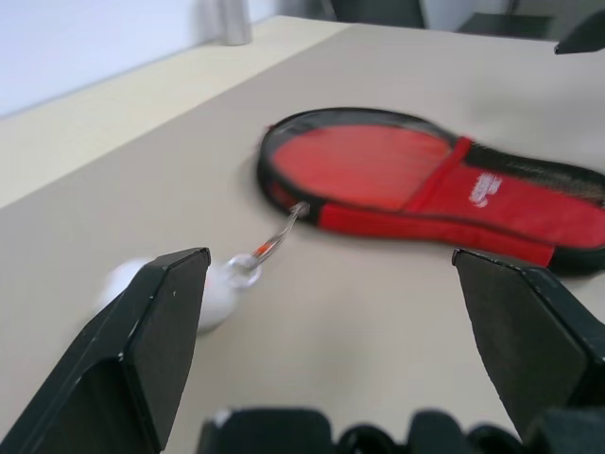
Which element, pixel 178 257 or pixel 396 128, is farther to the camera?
pixel 396 128

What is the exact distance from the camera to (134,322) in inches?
2.46

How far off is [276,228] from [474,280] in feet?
0.685

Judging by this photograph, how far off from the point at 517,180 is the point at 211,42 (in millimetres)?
683

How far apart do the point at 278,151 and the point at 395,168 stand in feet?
0.335

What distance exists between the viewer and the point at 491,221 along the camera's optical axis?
24.9 centimetres

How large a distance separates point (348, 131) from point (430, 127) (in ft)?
0.271

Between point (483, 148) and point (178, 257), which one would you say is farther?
point (483, 148)

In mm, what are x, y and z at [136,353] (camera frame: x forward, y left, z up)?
(59, 26, -20)

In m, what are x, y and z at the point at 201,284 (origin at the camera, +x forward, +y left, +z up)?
(0.098, 0.026, -0.015)

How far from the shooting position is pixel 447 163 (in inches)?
12.28

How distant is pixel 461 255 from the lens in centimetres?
10.2

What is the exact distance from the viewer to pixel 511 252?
23.5 cm

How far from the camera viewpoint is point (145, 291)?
0.069 m

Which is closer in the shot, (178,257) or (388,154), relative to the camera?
(178,257)

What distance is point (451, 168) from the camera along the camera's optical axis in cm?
30.6

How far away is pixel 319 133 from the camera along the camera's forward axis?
363 millimetres
